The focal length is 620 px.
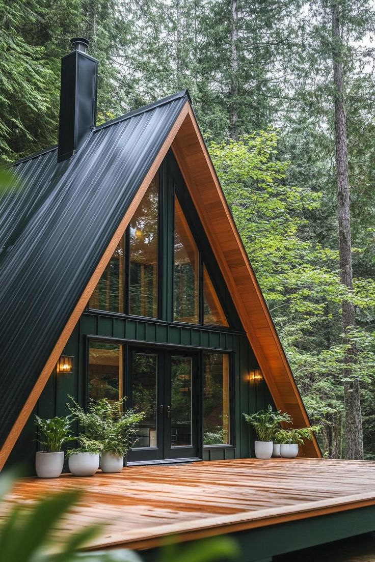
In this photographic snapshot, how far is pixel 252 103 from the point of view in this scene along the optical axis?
18438mm

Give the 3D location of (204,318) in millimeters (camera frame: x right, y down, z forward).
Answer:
(270, 610, 10148)

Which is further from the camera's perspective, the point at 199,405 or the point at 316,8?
the point at 316,8

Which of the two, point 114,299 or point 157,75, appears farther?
point 157,75

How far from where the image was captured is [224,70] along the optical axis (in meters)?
18.4

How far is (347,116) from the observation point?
55.7 feet

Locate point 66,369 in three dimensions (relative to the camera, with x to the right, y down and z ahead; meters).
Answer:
(-1.53, 1.13, 7.89)

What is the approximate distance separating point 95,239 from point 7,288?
4.69 ft

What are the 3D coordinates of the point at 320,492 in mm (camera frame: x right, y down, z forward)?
(1228, 1954, 5762)

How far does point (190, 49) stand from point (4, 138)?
7176 mm

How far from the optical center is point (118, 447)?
309 inches

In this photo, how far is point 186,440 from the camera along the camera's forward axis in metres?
9.63

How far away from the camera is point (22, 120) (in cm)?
1384

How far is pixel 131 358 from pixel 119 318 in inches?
25.0

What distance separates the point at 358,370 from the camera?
1404 cm

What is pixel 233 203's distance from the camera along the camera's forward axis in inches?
597

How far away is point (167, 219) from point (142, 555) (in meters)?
6.53

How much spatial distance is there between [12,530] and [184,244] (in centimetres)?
955

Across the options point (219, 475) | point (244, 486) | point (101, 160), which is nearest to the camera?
point (244, 486)

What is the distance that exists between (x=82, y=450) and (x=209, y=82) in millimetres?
13747

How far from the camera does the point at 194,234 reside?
33.3ft

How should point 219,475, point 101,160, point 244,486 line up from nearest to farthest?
point 244,486
point 219,475
point 101,160

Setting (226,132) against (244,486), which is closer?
(244,486)
